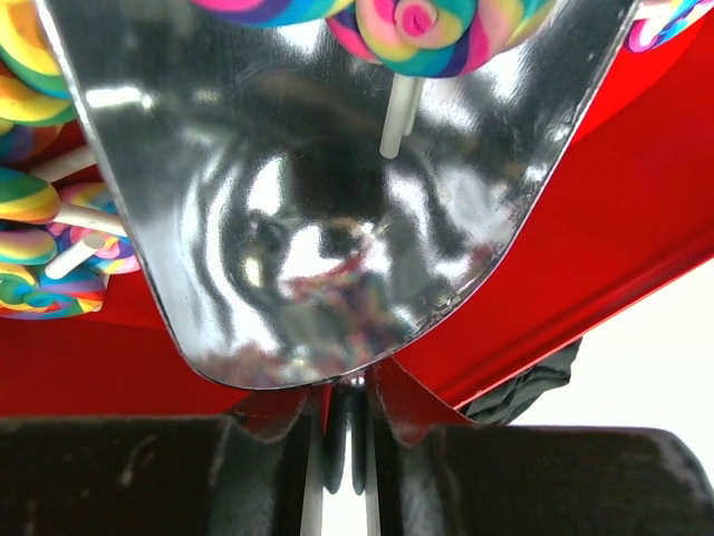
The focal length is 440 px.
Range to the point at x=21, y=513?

The camera sees the point at x=21, y=513 at a depth of 3.0 cm.

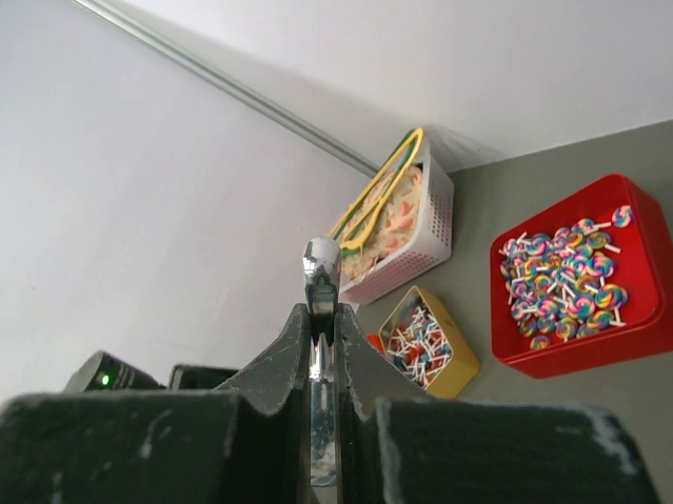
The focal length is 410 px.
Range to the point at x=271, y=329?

The camera sees the point at x=271, y=329 at a depth of 100.2 cm.

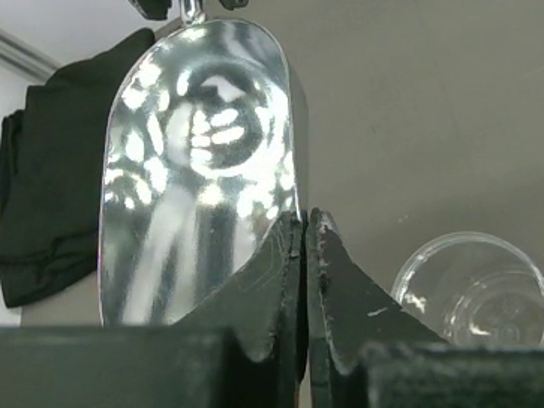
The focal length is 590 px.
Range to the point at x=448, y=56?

The camera sees the point at x=448, y=56 at a depth of 46.0 cm.

